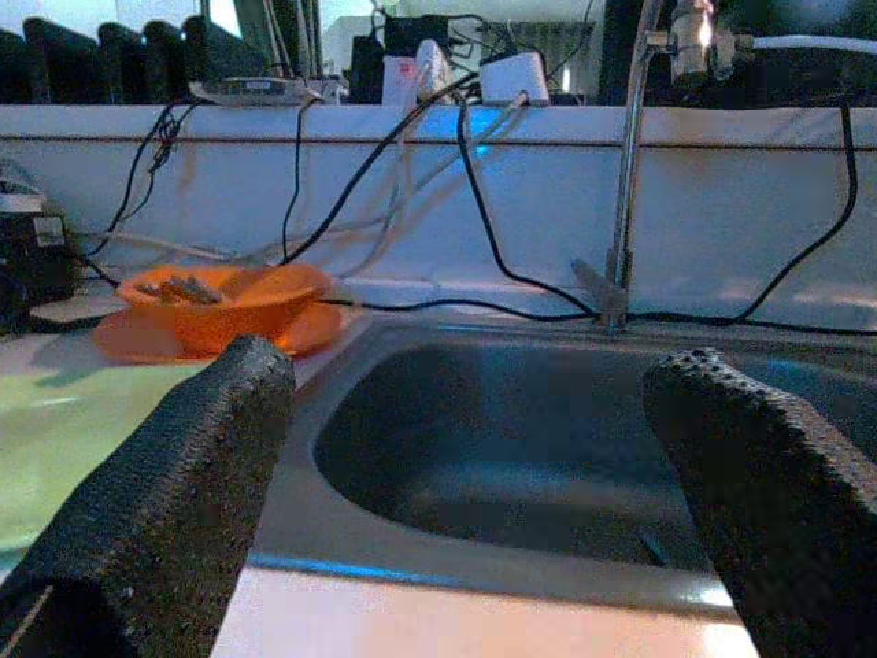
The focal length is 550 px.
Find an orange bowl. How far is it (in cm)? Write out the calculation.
Location: (251, 311)
Opposite edges: (133, 308), (303, 308)
Apparent span = 303 − 133 = 170 px
Physical span ≈ 13.7 cm
Depth = focal length × physical span ÷ apparent span = 550 × 13.7 ÷ 170 = 44.3 cm
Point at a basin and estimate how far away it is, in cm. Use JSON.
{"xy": [470, 458], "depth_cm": 60.4}
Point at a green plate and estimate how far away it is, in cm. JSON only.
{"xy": [65, 421], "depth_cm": 34.3}
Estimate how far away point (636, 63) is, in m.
0.536
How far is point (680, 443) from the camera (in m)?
0.092
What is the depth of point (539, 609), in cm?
20.2
